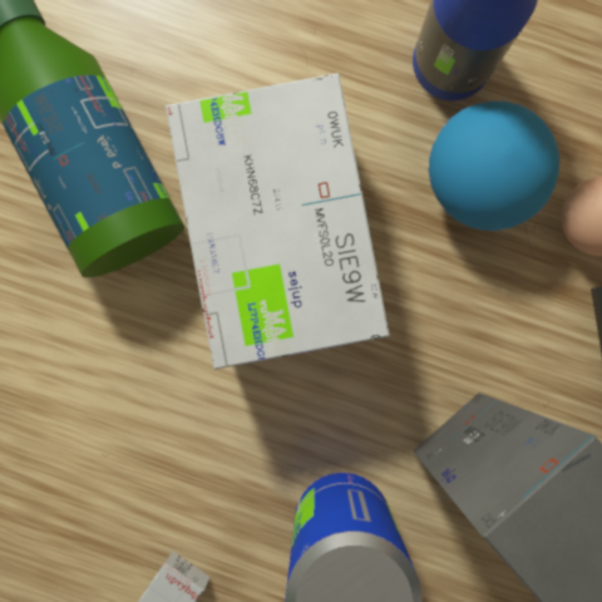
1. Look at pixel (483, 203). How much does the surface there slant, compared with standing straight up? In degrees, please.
40
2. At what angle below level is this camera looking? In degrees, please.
87
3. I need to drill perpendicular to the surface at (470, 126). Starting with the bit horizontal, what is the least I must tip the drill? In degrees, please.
47
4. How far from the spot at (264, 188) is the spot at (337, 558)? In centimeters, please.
16.7
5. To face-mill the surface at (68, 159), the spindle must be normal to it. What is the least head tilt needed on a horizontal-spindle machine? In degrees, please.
84
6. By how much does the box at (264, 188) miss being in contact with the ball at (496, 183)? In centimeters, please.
4.1
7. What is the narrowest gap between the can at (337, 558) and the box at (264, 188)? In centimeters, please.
7.0
